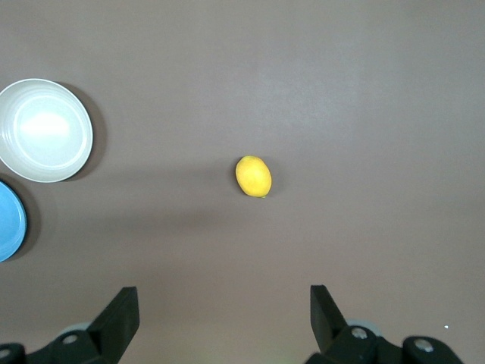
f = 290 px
Prompt: If the robot picked up the lemon, would it need to carry it left or right to reach the blue plate near (12, 212)?
Response: Left.

Prompt: Given a maximum jaw aperture of 3 centimeters, is the lemon too wide to be grasped between the jaws? Return a boolean.
Response: True

